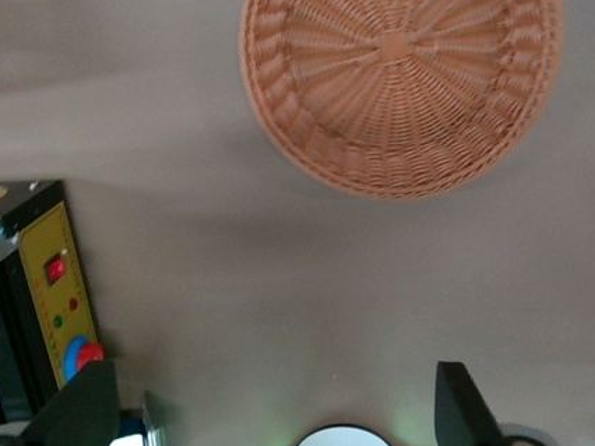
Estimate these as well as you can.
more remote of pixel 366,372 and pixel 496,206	pixel 366,372
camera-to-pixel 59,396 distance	13.0 cm
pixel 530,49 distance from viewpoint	48.7 cm
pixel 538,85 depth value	48.5 cm
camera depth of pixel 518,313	64.4 cm
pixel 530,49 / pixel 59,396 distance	49.2 cm
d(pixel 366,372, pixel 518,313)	20.3 cm
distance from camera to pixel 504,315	64.6 cm
